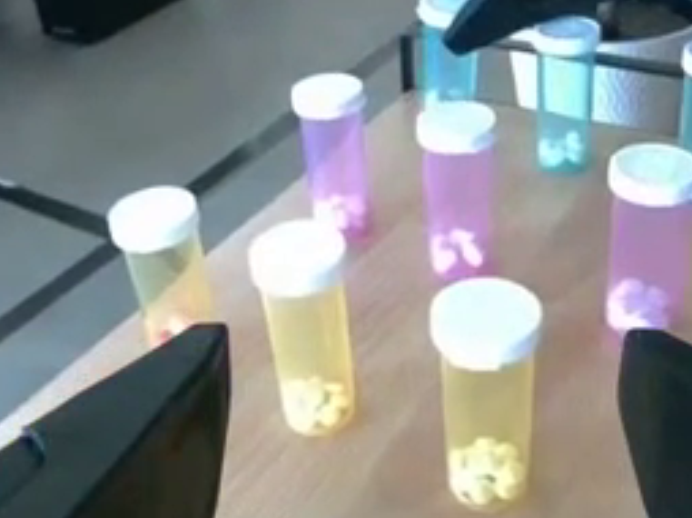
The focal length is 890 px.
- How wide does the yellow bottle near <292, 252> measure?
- 2.2 centimeters.
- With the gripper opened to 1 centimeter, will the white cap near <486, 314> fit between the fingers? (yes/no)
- No.
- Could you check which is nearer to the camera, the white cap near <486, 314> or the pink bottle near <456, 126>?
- The white cap.
